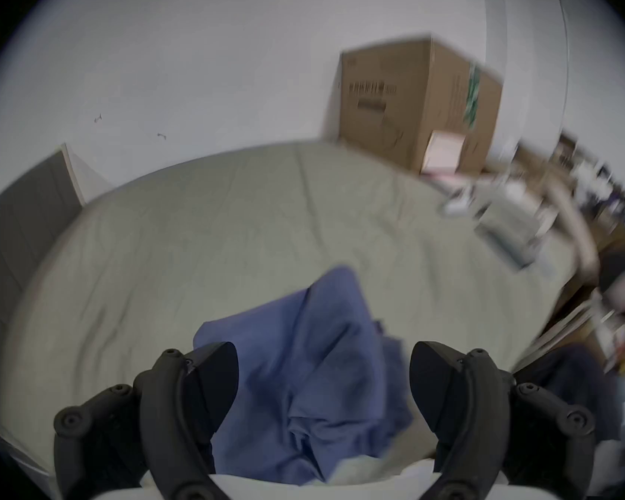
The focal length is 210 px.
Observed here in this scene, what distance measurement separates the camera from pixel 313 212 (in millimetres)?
447

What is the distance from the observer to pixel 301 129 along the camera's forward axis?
1.010 meters

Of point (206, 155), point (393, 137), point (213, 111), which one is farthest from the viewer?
point (206, 155)

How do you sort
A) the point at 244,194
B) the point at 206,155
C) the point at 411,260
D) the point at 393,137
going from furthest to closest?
the point at 206,155, the point at 393,137, the point at 244,194, the point at 411,260

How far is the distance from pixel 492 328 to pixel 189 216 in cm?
63.2

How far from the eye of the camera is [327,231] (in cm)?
39.2

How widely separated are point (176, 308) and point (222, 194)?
364 millimetres

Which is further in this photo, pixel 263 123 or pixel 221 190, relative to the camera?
pixel 263 123

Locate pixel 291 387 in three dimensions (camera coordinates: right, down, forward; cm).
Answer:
(-2.2, 13.1, 17.5)

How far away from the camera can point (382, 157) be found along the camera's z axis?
0.796 metres

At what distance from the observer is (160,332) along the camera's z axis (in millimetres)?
229

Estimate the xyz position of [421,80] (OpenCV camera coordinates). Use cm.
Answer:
(33.9, -54.6, 47.5)

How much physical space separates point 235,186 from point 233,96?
60.3 cm

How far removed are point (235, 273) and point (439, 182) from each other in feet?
2.196

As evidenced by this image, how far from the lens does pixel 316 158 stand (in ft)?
2.484

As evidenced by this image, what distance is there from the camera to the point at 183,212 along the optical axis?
1.539 feet

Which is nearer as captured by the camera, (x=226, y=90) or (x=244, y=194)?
(x=244, y=194)

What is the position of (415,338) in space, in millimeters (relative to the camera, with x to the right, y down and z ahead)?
(127, 111, 228)

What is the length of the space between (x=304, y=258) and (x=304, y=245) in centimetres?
3.3

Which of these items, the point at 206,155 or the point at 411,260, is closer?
the point at 411,260

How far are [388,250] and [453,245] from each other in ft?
0.498

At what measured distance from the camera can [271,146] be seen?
938 mm

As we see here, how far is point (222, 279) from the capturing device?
304mm
